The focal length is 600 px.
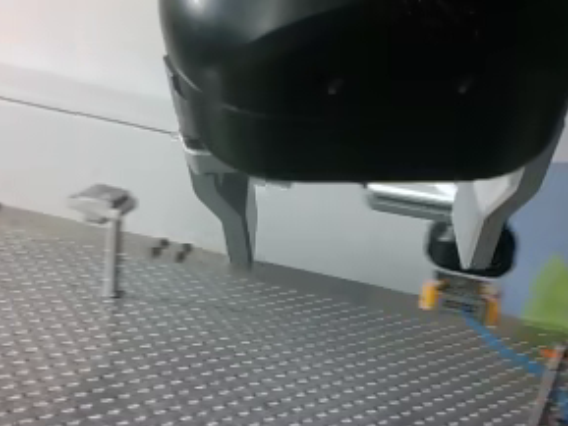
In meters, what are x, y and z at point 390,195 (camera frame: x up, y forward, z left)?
(0.012, 0.401, -0.072)

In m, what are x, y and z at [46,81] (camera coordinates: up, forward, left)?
(0.284, 1.336, 0.514)

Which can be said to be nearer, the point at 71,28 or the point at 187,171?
the point at 187,171

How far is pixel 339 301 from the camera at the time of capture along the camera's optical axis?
0.669m

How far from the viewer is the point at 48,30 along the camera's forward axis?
4.486ft

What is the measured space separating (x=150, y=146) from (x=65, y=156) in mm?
178

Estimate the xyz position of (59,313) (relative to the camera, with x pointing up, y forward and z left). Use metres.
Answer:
(-0.092, 0.554, 0.204)

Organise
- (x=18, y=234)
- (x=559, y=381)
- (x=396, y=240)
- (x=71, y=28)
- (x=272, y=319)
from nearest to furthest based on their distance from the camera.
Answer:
(x=559, y=381), (x=272, y=319), (x=18, y=234), (x=396, y=240), (x=71, y=28)

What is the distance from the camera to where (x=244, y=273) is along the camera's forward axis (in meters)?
0.693

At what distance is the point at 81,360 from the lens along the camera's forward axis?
492 millimetres

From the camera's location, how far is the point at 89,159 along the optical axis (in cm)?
121.0

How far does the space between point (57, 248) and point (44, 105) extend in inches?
23.99

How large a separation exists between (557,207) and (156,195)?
757 mm

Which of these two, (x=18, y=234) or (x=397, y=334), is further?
(x=18, y=234)

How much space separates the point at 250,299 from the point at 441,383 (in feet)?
0.703

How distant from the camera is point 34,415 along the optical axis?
42.4cm

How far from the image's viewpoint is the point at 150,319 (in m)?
0.567

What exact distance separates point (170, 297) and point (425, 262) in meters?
0.688

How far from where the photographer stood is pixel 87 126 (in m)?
1.186

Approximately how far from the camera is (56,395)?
447 mm

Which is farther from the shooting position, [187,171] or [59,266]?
[187,171]

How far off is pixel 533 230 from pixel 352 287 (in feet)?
1.490

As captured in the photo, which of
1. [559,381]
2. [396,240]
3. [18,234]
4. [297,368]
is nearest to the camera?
[559,381]
